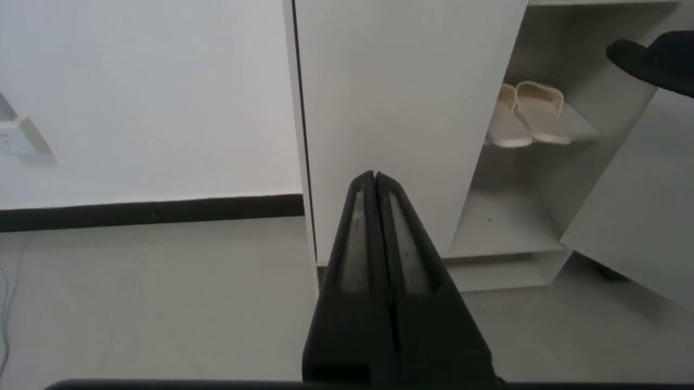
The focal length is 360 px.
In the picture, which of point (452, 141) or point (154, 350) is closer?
point (452, 141)

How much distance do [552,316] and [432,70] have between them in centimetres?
55.3

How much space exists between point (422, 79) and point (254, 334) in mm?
516

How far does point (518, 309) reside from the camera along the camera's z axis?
676mm

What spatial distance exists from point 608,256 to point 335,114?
1.674 ft

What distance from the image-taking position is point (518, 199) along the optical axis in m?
0.698

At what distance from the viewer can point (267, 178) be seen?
0.759m

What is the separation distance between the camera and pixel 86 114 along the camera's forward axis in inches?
24.69

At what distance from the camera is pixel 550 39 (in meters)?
0.616

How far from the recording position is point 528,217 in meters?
0.666

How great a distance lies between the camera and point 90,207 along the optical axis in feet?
2.499

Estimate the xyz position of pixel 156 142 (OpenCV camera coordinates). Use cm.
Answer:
(-36.3, -11.2, 67.7)

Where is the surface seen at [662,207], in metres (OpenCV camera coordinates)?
(0.438, 0.009, 0.489)

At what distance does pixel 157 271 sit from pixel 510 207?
71.7cm

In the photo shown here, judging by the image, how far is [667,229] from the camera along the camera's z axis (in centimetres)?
49.8

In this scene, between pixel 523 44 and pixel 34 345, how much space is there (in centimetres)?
101.2

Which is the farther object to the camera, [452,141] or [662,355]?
[662,355]

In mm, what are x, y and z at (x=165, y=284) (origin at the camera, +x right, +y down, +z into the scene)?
(-362, 167, 707)

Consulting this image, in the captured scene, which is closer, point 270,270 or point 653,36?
point 653,36

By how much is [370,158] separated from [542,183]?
44.1 centimetres

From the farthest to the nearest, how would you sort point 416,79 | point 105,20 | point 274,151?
point 274,151
point 105,20
point 416,79

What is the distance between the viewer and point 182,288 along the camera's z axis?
0.699 metres

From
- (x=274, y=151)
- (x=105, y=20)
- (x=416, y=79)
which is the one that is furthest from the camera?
(x=274, y=151)
